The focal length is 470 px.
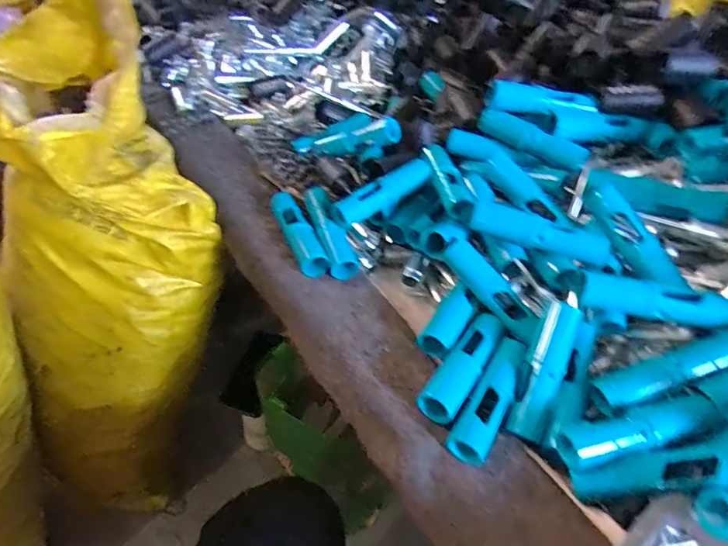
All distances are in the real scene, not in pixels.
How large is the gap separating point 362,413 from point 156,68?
2.317ft

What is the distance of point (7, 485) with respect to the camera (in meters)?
0.611

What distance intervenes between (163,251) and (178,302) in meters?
0.072

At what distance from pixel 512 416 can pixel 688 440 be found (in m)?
0.121

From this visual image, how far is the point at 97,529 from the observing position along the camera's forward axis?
784 millimetres

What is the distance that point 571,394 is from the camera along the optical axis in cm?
40.9

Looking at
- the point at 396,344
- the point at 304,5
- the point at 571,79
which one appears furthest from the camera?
the point at 304,5

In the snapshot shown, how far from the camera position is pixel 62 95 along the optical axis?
0.660 metres

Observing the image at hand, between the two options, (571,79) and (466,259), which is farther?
(571,79)

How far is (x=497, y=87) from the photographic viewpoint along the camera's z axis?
1.789 feet

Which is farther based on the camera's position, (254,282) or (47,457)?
(47,457)

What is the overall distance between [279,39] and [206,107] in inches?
9.89

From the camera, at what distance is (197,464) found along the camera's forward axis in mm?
904

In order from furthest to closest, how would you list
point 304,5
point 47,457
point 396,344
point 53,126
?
1. point 304,5
2. point 47,457
3. point 396,344
4. point 53,126

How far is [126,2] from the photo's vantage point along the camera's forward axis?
21.66 inches

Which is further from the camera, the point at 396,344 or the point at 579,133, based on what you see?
the point at 579,133

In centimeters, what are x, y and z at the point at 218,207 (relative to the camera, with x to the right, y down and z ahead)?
(-18.3, -8.2, 57.3)

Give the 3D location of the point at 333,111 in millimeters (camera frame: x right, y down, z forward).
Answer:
(-46, -237, 688)

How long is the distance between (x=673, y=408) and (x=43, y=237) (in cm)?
69.8

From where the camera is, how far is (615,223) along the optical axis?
480 mm

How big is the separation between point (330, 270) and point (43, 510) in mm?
652

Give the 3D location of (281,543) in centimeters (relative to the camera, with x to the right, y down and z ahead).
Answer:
(-8.8, 28.5, 49.0)

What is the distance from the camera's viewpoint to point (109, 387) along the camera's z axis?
0.646 m
